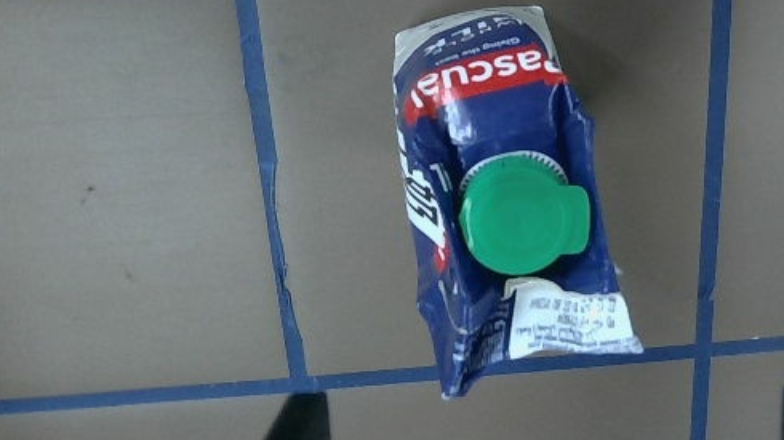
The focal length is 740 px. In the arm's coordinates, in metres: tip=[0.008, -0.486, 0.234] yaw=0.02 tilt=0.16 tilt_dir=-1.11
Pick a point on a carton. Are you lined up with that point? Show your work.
Carton: pixel (503, 234)
Going straight down, the gripper lands at: (526, 298)
Error right in the picture ≈ -0.006 m
Error up in the picture ≈ 0.020 m
Picture right, in the arm's axes = (cos(yaw), sin(yaw)) = (cos(0.02), sin(0.02)) = (1.000, 0.020)
Picture up, in the arm's axes = (-sin(yaw), cos(yaw)) = (-0.020, 1.000)
Move = error right × picture right + error up × picture up = -0.006 × (1.000, 0.020) + 0.020 × (-0.020, 1.000) = (-0.006, 0.020) m
Goal = tip + move = (0.008, -0.486) + (-0.006, 0.020) = (0.002, -0.466) m
Distance to move = √((-0.006)² + 0.020²) = 0.021 m
Lined up (within 0.02 m)? 0.021 ≥ 0.02, so no
